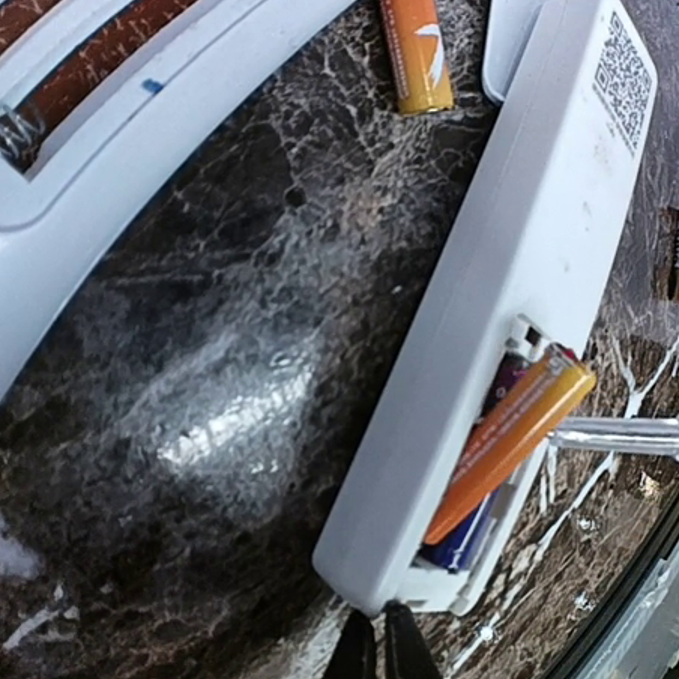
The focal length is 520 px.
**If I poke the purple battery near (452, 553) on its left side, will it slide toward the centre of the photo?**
no

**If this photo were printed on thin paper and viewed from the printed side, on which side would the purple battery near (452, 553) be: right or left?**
right

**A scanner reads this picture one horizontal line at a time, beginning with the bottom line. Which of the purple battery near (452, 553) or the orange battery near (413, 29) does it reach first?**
the purple battery

